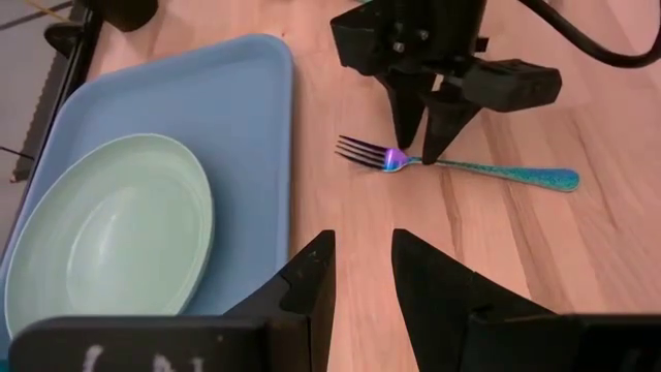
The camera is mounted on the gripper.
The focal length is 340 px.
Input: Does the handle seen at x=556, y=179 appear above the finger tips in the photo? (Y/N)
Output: Y
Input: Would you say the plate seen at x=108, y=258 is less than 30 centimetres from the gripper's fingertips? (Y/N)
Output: N
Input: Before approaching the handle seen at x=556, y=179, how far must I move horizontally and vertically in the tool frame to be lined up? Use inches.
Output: right 6.8 inches, down 1.2 inches
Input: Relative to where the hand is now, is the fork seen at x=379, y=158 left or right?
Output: right
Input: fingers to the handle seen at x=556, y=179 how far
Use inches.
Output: approximately 9.4 inches
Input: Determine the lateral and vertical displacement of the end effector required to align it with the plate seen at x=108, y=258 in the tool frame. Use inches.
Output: left 10.4 inches, down 5.7 inches
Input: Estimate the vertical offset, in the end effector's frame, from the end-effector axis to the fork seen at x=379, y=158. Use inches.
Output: down 1.1 inches
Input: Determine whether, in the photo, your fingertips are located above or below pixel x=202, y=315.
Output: above
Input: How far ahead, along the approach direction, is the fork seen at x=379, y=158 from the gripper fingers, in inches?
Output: approximately 8.6 inches
